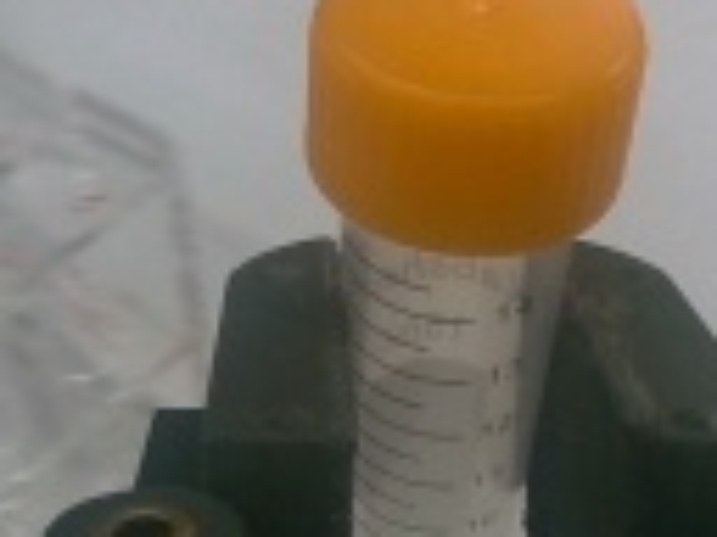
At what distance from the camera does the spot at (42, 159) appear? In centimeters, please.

19.4

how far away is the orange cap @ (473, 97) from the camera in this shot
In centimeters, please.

6.5

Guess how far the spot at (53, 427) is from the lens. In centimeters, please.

20.5

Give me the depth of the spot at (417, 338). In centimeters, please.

8.0

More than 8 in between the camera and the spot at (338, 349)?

no

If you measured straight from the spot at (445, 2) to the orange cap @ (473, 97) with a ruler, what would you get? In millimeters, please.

9

